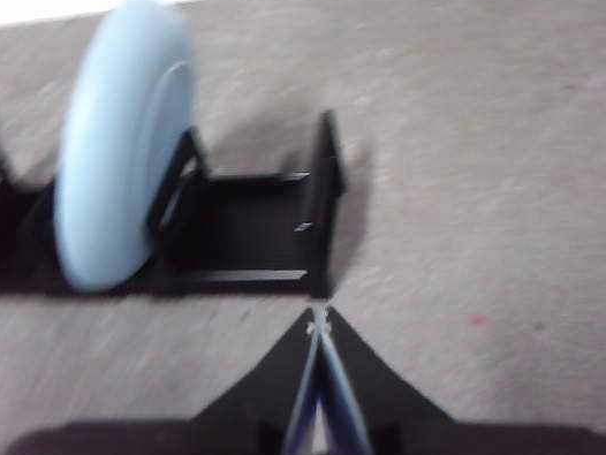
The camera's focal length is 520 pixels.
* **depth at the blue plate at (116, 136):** 281 mm.
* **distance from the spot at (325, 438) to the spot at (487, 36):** 445 mm.
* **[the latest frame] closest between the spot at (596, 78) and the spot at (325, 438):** The spot at (325, 438).
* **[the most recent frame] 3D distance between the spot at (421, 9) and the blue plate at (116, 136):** 461 mm.
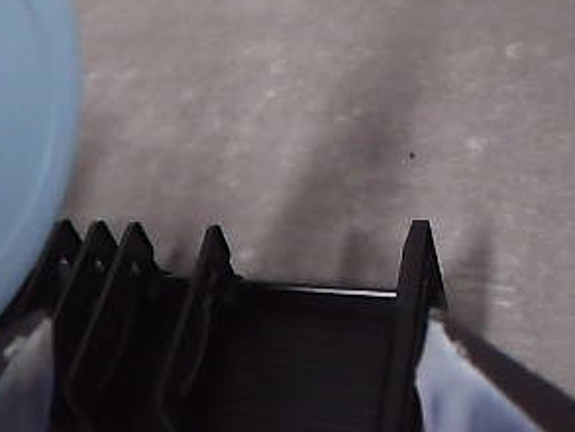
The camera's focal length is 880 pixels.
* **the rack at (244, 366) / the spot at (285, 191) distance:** 131 mm.
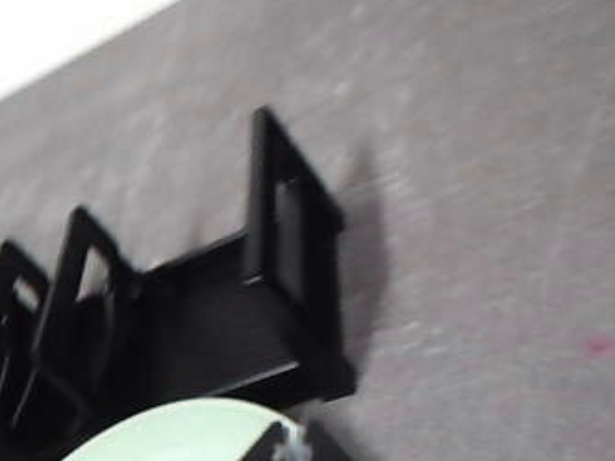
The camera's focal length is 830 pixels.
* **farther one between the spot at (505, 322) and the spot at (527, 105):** The spot at (527, 105).
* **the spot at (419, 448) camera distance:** 317 mm.
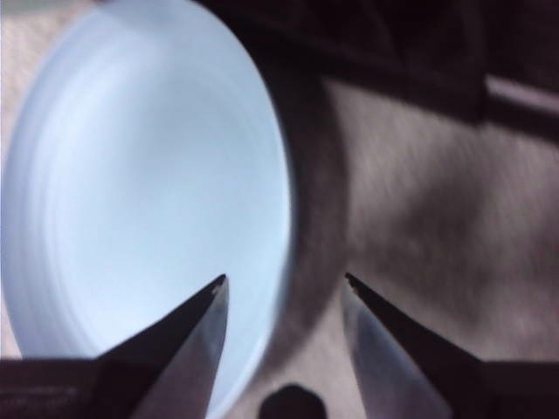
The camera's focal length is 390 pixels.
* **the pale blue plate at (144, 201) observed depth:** 210 mm.
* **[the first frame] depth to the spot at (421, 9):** 613 mm.
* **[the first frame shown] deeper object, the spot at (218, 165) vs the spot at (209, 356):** The spot at (218, 165).
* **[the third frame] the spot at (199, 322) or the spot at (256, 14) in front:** The spot at (199, 322).
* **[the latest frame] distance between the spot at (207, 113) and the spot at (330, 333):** 116 mm.
